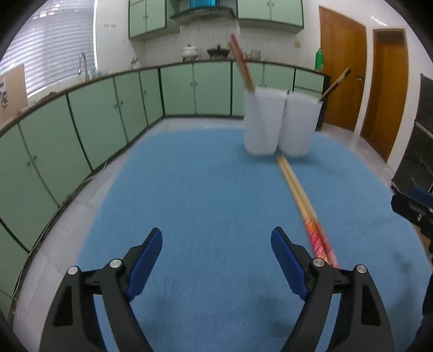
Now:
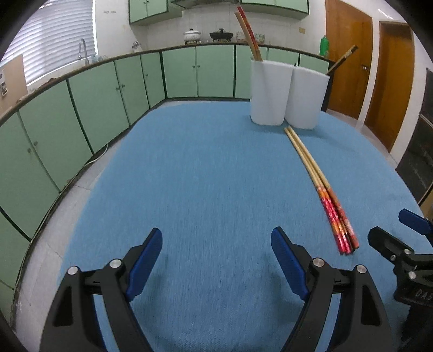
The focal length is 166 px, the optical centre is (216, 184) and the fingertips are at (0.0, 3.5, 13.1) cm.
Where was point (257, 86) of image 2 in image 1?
[250, 117]
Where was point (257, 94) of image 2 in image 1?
[250, 125]
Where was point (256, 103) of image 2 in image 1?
[249, 133]
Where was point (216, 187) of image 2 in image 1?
[209, 220]
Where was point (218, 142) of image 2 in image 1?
[212, 172]
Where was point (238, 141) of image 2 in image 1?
[230, 172]
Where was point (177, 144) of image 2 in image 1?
[173, 175]
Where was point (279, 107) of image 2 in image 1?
[272, 136]
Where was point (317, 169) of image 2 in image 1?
[305, 202]
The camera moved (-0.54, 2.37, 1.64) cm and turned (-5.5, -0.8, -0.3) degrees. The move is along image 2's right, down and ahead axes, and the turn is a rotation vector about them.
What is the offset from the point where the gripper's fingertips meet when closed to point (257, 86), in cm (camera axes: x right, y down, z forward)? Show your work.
Match in image 1: (250, 117)
Lens distortion: too large to triangulate
Depth by eye ≈ 24.5 cm
Right of the camera ≈ 7.1 cm
Down from the camera ≈ -16.9 cm
From the fingertips = (right, down, depth) - fingertips = (7.1, -16.9, 24.5) - (0.0, 3.5, 13.1) = (7.1, -20.4, 11.4) cm
Between the fingers? no
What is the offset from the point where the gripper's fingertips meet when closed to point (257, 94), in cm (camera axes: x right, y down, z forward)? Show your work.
Match in image 1: (250, 125)
Lens distortion: too large to triangulate
Depth by eye ≈ 25.6 cm
Right of the camera ≈ 7.3 cm
Down from the camera ≈ -15.7 cm
From the fingertips = (right, down, depth) - fingertips = (7.3, -15.7, 25.6) - (0.0, 3.5, 13.1) = (7.3, -19.2, 12.5) cm
Between the fingers? no
